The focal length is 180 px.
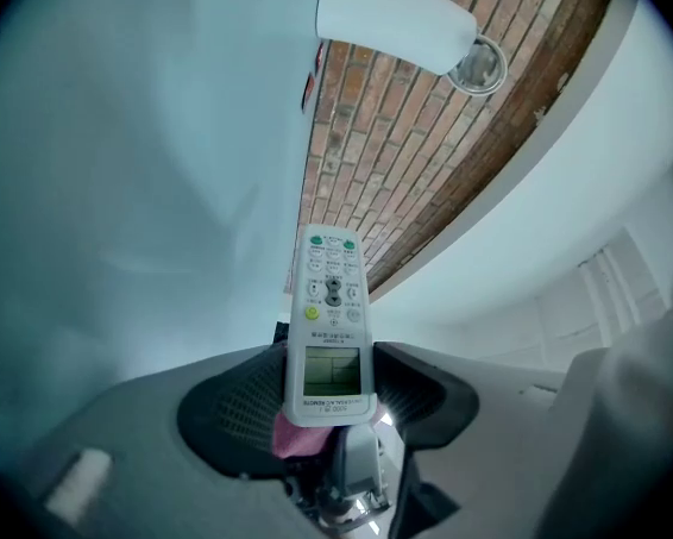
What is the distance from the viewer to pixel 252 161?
0.506ft

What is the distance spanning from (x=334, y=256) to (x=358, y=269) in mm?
16

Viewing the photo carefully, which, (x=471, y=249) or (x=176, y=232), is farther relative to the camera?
(x=471, y=249)

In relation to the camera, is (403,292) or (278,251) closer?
(278,251)

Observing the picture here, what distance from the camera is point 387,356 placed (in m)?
0.08

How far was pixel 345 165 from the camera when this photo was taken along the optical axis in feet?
1.86

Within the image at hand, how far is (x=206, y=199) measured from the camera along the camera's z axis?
101 millimetres

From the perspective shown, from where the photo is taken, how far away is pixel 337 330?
9.6cm

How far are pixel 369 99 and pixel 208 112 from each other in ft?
1.68

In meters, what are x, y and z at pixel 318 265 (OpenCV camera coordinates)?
(-0.011, -0.002, 0.104)

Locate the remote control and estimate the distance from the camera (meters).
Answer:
(327, 325), 0.096 meters

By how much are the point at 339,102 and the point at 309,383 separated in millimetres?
603

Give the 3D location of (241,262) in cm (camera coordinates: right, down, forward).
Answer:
(-11.9, -0.8, 20.9)

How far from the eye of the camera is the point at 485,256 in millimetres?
758

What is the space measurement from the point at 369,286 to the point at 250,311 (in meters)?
1.21

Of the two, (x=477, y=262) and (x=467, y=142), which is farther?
(x=477, y=262)

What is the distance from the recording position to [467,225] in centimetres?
61.9

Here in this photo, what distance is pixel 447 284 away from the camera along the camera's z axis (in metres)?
1.05
